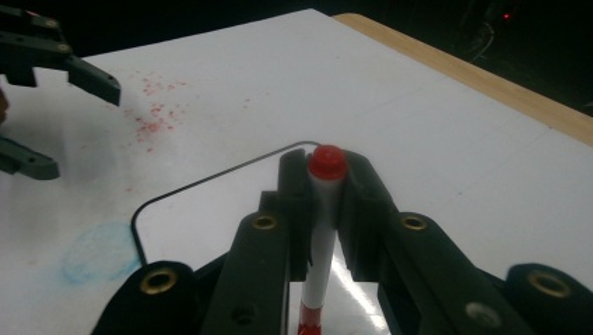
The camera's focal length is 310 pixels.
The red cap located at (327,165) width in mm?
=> Close to 11 millimeters.
